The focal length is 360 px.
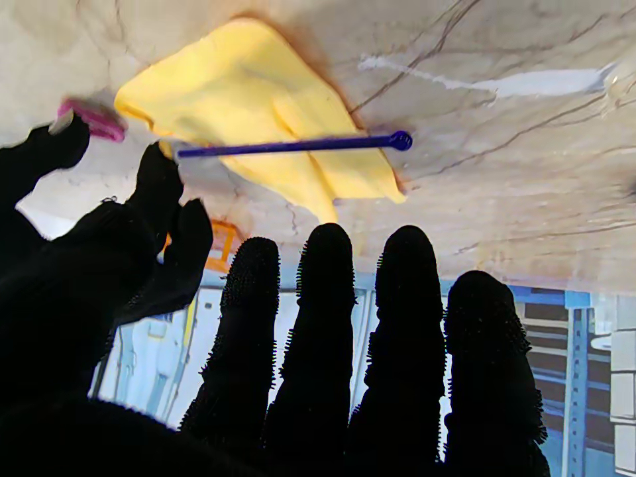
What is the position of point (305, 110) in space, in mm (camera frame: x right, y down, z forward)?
(-6, -63, 182)

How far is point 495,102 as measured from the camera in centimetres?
14.9

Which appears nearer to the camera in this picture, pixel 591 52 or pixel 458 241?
pixel 591 52

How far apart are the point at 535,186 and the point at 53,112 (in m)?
0.32

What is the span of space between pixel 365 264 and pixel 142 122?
1.269 feet

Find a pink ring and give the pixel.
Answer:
[93, 120]

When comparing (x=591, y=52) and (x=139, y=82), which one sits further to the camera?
(x=139, y=82)

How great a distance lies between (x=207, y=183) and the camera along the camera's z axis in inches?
13.19

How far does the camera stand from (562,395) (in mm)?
397

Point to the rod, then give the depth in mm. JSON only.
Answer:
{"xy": [294, 144], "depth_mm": 215}

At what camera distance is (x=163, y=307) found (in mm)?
244

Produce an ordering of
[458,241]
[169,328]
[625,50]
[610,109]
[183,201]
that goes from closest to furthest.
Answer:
[625,50], [610,109], [458,241], [183,201], [169,328]

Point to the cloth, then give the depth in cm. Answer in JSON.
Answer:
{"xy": [249, 106], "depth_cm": 19.0}

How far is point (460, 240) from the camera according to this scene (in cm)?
33.7

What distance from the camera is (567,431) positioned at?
381mm

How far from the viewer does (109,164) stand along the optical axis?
338 millimetres

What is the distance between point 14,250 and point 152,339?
0.97m

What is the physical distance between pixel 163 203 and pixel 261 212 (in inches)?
8.19

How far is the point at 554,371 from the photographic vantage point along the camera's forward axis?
0.41 m

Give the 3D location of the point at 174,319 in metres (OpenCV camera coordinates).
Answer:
(-0.407, 0.231, 1.005)
